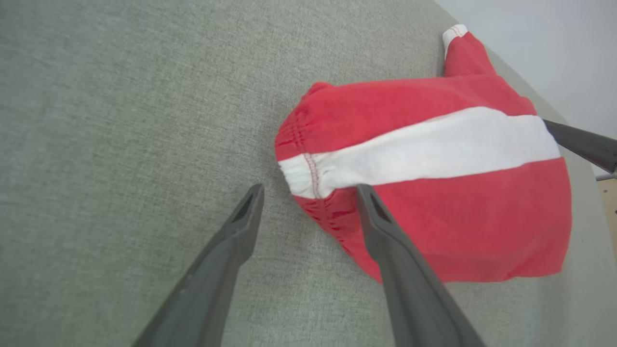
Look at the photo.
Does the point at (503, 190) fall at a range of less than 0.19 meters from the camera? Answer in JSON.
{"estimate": true}
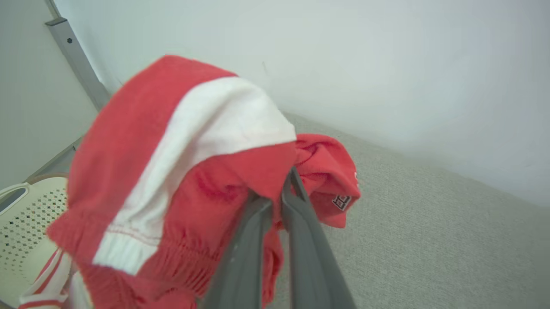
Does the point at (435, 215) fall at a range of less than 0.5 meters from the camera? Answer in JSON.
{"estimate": true}
